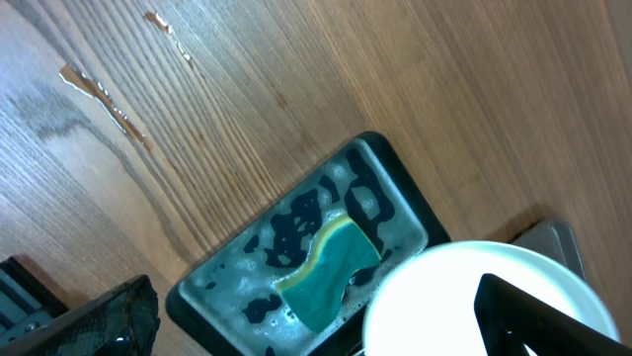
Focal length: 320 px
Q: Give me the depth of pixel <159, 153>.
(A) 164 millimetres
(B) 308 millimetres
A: B
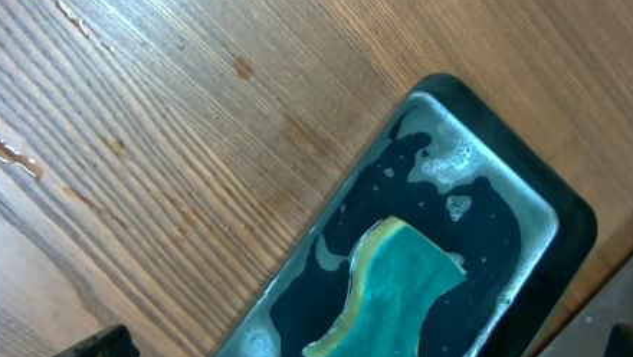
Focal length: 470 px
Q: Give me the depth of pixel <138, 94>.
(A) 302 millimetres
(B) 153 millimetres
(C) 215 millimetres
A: A
